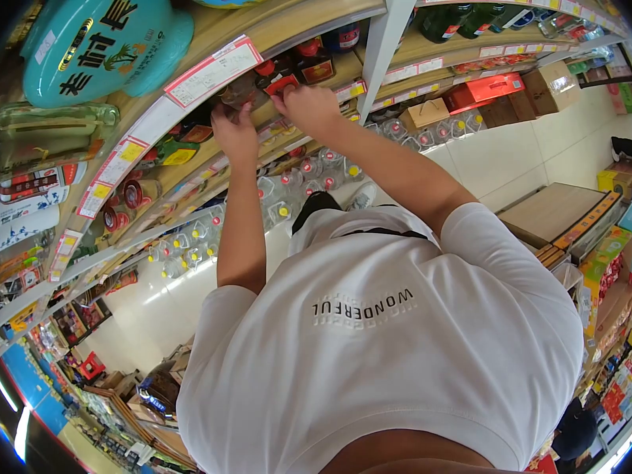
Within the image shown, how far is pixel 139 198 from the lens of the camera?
43.5 centimetres

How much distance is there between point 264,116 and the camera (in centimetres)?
44.0

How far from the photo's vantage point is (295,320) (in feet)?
0.766

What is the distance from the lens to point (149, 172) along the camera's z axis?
19.49 inches

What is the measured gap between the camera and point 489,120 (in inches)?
43.67

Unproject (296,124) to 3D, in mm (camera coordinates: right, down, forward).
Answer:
(-34, -191, 381)

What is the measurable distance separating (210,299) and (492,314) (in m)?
0.372

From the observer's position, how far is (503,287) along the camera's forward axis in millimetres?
176

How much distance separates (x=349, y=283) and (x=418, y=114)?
1.006m

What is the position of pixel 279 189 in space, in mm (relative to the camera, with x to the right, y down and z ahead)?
(-211, -272, 1378)

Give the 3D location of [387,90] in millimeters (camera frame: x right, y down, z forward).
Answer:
(225, -466, 646)

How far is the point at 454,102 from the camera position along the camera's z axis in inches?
34.70

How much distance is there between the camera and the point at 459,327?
0.550 ft

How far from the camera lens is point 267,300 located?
0.274 m
